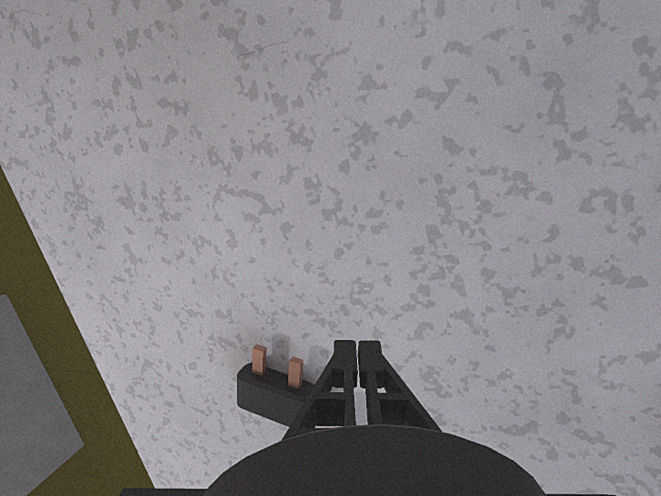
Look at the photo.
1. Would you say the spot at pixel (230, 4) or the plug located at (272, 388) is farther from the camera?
The plug located at (272, 388).
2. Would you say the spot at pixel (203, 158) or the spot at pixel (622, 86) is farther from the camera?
The spot at pixel (203, 158).
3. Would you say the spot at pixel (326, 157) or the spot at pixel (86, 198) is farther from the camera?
The spot at pixel (86, 198).
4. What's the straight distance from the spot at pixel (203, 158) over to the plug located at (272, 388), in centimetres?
12.4 centimetres.
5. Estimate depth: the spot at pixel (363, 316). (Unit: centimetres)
21.2 centimetres.
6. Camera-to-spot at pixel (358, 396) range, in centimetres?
23.1 centimetres.
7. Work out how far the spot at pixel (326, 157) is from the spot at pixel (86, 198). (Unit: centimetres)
15.5 centimetres.
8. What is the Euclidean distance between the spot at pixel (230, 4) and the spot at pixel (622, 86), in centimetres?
15.0 centimetres.
